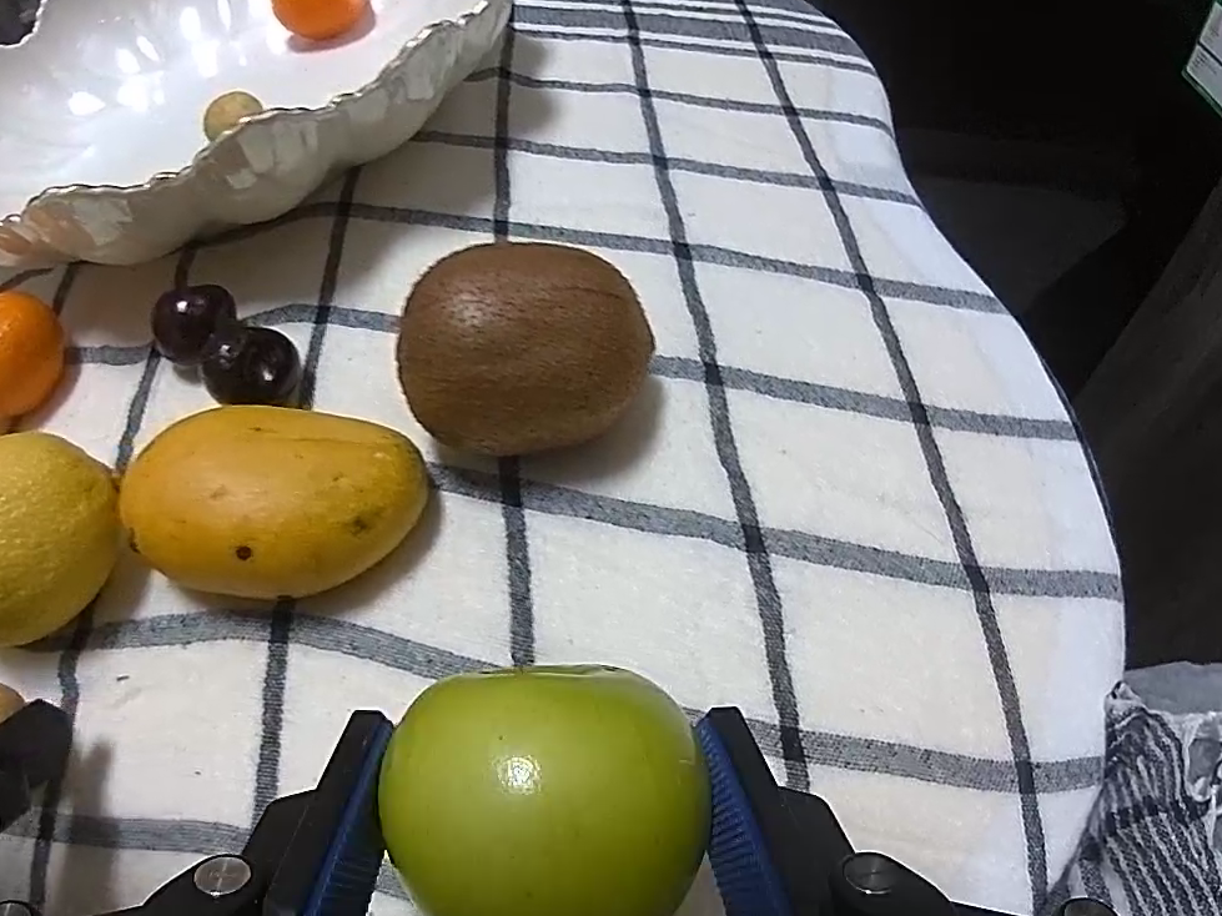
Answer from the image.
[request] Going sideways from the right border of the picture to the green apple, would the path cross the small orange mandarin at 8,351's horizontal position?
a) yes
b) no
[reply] b
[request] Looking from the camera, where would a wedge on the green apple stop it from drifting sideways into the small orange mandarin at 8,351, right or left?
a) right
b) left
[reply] b
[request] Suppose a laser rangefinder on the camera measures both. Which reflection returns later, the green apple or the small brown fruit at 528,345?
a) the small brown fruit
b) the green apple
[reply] a
